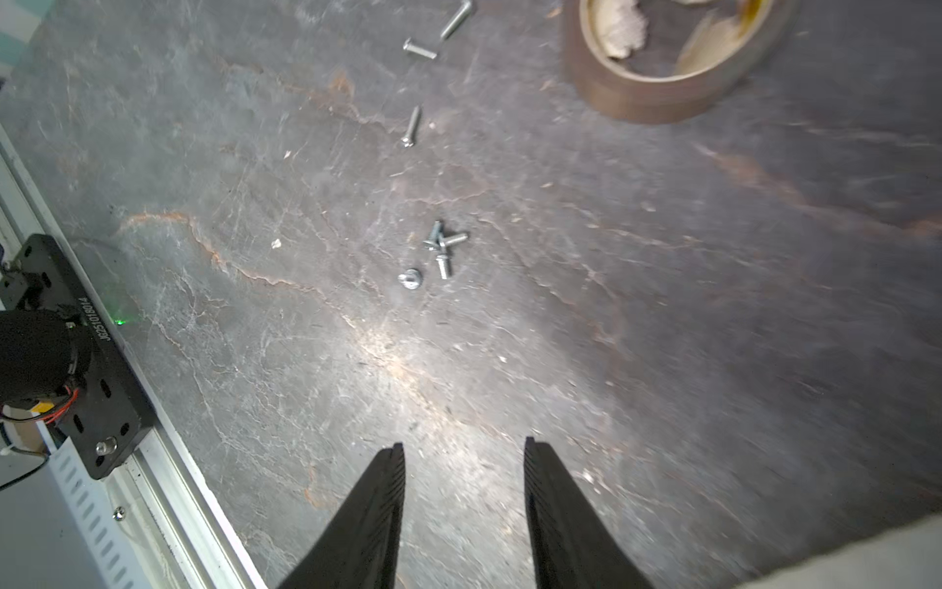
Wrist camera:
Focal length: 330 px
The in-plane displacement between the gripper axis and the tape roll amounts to 7.9 cm right and 9.3 cm up.
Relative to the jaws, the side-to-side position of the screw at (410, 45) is 3.6 cm left.
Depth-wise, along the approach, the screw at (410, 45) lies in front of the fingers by 18.6 cm.
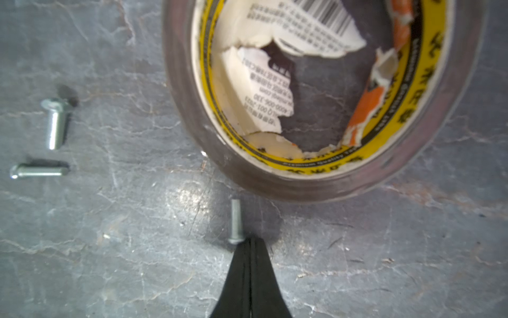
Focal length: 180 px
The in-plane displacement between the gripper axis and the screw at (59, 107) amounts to 8.7 cm left and 6.9 cm up.
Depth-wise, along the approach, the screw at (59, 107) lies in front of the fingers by 1.6 cm.
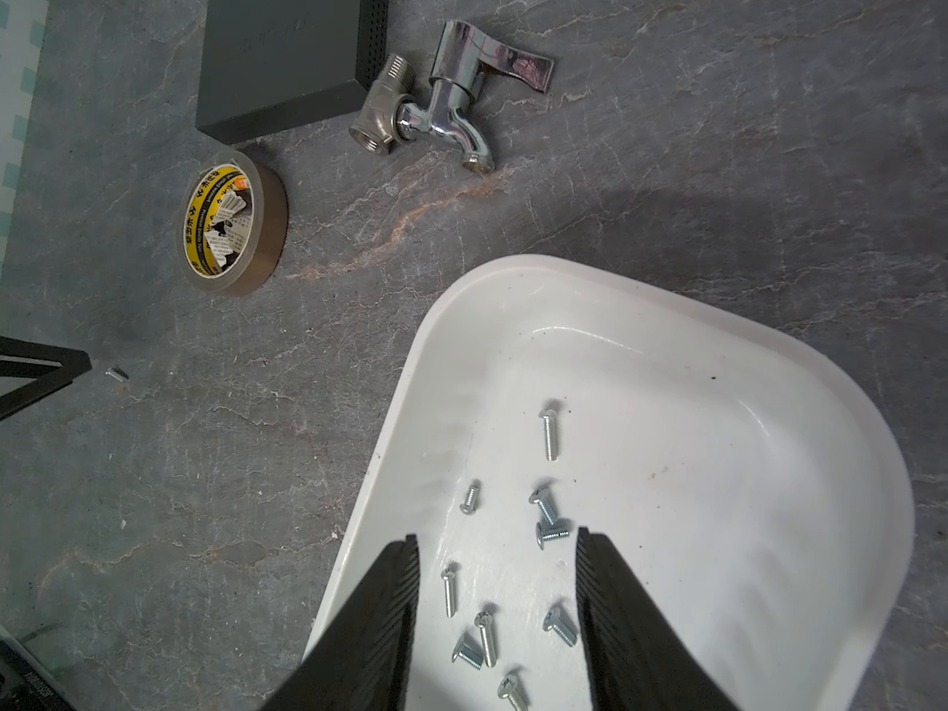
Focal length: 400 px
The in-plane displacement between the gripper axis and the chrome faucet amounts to 6.4 cm left and 9.3 cm up.
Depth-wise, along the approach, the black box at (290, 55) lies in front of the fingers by 26.7 cm.
